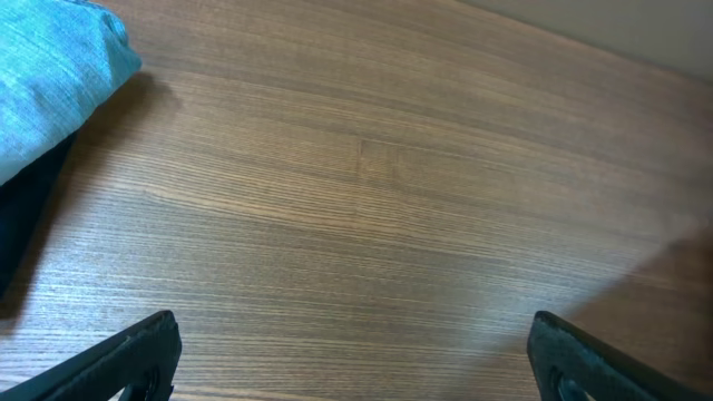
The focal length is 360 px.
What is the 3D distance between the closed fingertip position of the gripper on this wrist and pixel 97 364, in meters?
0.056

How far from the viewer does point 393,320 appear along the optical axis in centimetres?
27.6

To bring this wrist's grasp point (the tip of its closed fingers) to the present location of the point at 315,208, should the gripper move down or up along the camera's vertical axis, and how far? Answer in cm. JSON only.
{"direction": "up", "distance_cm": 2.8}

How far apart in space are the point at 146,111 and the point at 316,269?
7.53 inches

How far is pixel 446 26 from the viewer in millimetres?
467

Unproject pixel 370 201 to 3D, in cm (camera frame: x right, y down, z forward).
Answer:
(1.1, 0.0, 31.8)

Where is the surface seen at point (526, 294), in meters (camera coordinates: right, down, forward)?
(0.150, 0.083, 0.319)

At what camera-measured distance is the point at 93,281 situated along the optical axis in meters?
0.232

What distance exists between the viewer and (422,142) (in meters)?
0.367

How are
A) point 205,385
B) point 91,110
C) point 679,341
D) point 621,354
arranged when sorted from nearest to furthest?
1. point 621,354
2. point 205,385
3. point 91,110
4. point 679,341

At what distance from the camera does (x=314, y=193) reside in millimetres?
306

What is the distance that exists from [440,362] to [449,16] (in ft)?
1.404

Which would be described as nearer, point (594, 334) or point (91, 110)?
point (91, 110)

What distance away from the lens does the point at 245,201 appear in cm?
28.6

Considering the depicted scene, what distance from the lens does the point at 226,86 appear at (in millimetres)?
330

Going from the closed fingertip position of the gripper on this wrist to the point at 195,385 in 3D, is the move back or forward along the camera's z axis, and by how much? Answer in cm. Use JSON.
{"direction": "forward", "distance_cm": 12.7}

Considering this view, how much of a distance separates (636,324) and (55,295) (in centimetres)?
47.1

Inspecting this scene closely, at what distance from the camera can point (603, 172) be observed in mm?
424

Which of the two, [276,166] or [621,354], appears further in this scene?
[276,166]

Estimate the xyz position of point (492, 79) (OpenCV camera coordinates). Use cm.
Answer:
(16.7, -15.0, 44.5)

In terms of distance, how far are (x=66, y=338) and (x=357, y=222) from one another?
0.678ft

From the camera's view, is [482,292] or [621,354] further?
[482,292]

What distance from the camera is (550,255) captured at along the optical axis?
347 millimetres

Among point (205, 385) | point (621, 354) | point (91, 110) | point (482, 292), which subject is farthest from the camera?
point (482, 292)

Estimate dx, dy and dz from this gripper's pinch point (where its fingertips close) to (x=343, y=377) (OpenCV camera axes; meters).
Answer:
(-0.009, 0.088, 0.153)

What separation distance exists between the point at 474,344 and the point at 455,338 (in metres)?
0.017

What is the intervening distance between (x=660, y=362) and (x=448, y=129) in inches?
11.50
